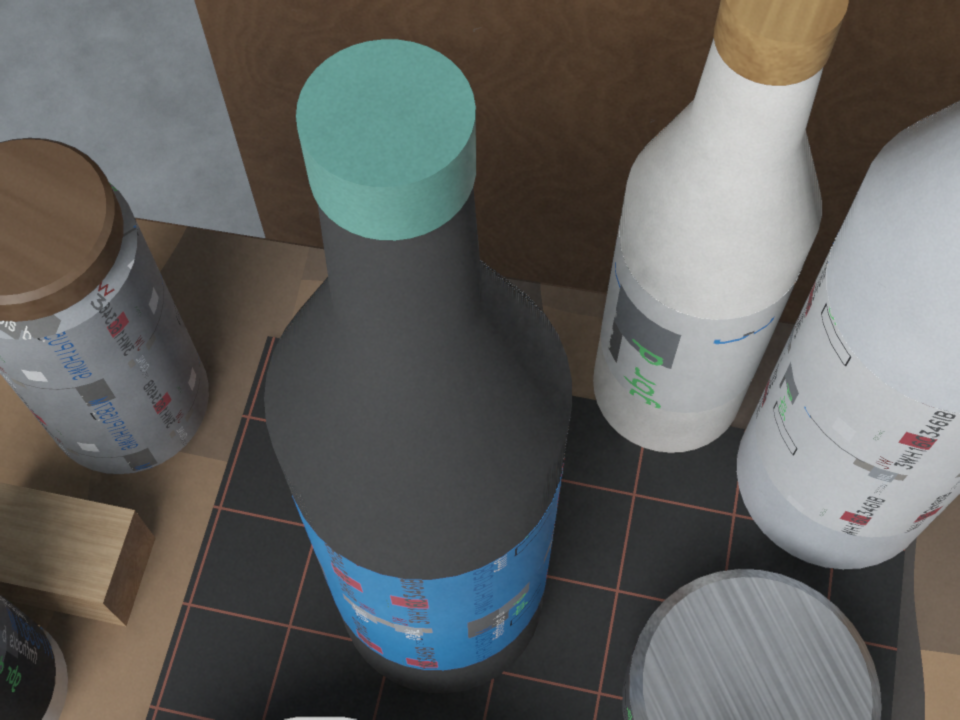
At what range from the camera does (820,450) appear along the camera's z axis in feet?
1.376

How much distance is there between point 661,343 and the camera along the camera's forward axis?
43.5cm

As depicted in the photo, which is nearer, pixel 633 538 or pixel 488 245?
pixel 633 538

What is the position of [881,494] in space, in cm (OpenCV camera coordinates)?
(12.9, 4.3, 42.1)

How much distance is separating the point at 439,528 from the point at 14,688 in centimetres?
20.0

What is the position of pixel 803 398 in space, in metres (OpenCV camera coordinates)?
(0.102, 0.012, 0.412)

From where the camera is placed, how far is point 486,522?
12.18 inches

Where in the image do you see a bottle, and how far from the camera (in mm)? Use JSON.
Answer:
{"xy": [715, 229], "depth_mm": 377}

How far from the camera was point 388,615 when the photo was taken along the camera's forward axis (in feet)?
1.248

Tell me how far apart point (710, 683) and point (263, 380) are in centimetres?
21.2

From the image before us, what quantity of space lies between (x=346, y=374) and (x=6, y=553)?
0.242 meters

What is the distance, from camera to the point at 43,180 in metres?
0.401

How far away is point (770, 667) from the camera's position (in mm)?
444

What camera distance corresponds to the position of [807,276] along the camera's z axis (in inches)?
44.01

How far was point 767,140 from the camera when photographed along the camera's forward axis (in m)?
0.349

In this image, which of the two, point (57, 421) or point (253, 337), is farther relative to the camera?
point (253, 337)

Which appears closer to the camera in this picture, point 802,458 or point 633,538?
point 802,458

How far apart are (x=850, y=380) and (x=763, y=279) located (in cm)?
4.0
